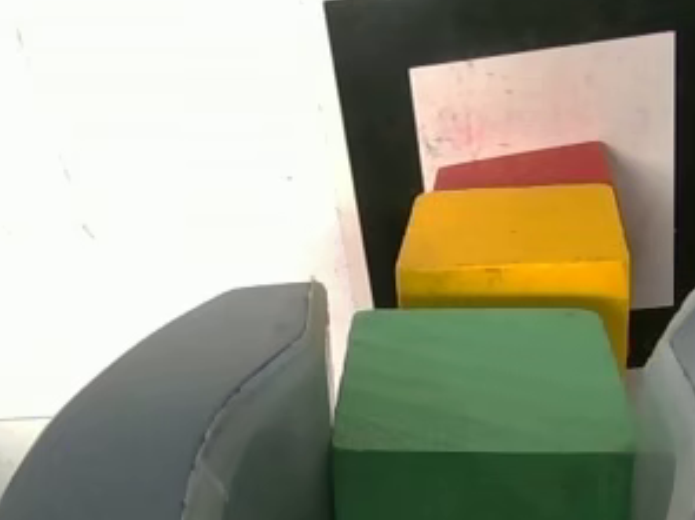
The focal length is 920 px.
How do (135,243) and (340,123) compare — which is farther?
(135,243)

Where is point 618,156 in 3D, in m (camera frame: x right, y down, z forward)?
(0.066, -0.025, 0.231)

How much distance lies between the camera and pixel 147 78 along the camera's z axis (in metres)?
0.24

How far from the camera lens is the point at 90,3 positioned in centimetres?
23.5

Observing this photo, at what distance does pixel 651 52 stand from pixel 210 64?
0.11 meters

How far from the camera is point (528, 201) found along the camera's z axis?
185mm

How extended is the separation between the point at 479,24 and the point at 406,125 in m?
0.03

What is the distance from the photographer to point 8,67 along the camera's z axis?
9.63 inches

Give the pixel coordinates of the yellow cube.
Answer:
(514, 260)

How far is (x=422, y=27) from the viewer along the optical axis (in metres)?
0.23

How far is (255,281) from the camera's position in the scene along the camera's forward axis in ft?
0.85

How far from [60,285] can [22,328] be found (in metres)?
0.02

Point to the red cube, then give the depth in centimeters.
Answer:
(524, 168), 23.0 centimeters

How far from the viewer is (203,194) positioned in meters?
0.25

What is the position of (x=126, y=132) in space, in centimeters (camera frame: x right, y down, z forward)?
(-5.9, -3.3, 24.7)

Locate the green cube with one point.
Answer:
(479, 474)

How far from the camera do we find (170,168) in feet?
0.82

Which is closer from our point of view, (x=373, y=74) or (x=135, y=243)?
(x=373, y=74)

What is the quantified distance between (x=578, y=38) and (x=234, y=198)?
9.5 centimetres
